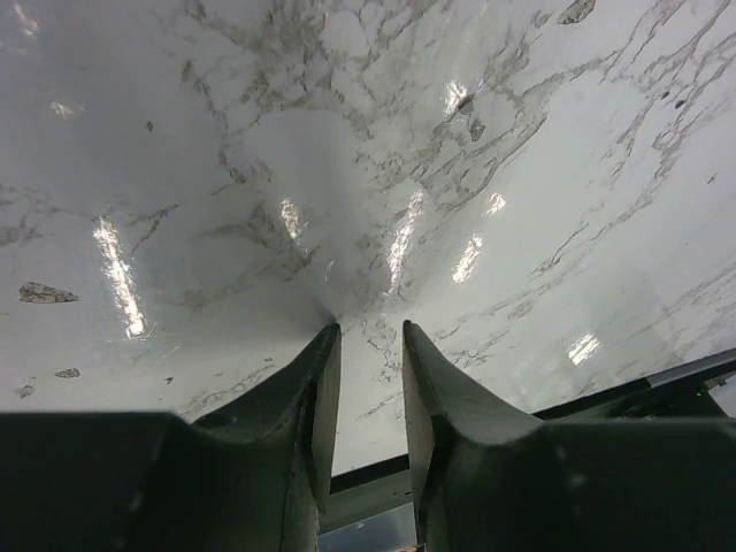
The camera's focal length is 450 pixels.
Q1. Can you tell how far point (23, 475) is from the camera? Round it.
A1. 3 cm

Q2. Estimate how far from the lens point (140, 407) is. Round it.
A2. 15 cm

Q3. What is the depth value of point (165, 361)? Round it.
A3. 13 cm

Q4. Depth to point (99, 393), please. Round it.
A4. 13 cm

Q5. Measure point (207, 213) to point (99, 393), straight line. Round it.
A5. 8 cm

Q6. So how far away from us is point (207, 213) in this picture? Round it.
A6. 10 cm

Q7. For this image, determine the depth of point (352, 349). Round it.
A7. 17 cm

Q8. Looking at this photo, what's the depth of point (646, 40)? Round it.
A8. 10 cm

